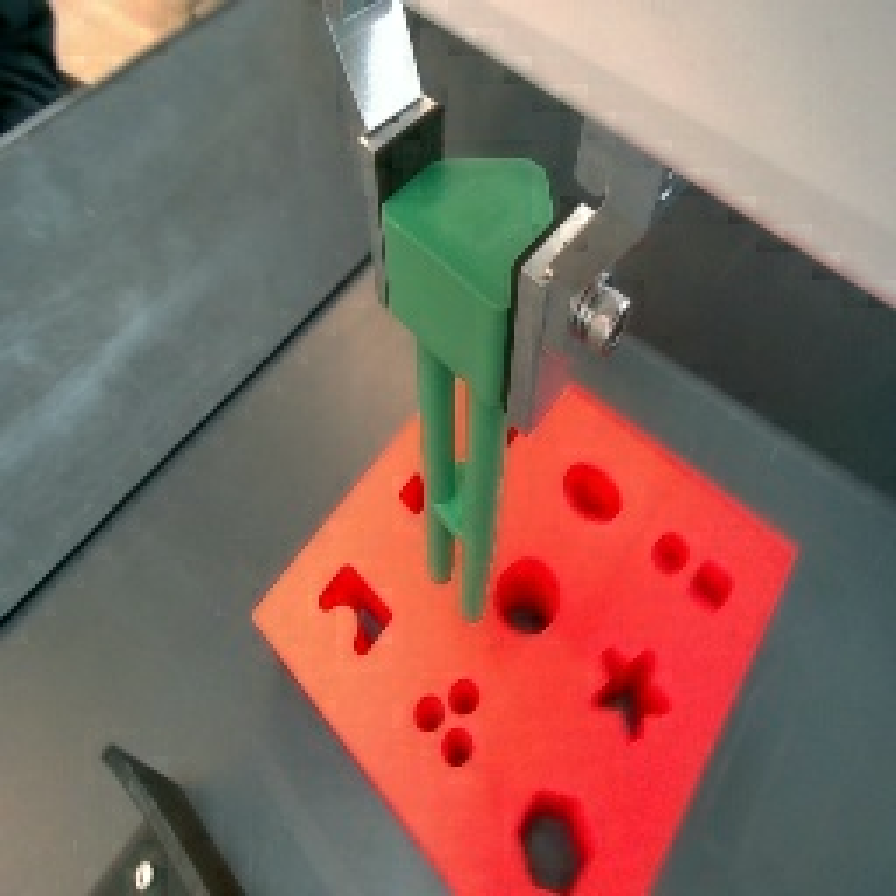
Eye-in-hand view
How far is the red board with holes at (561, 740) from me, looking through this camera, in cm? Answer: approx. 27.9 cm
